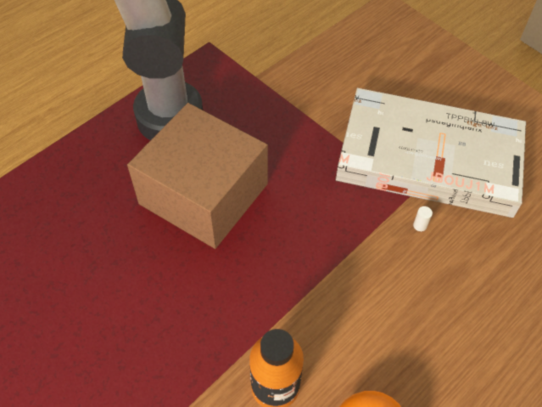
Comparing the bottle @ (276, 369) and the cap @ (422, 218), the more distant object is the cap.
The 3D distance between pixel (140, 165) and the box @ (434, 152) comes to 354 mm.
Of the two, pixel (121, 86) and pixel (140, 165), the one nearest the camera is pixel (140, 165).
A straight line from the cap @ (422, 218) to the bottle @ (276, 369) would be 275 mm long.
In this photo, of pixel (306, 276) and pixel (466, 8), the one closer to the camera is pixel (306, 276).
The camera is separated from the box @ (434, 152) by 806 mm.
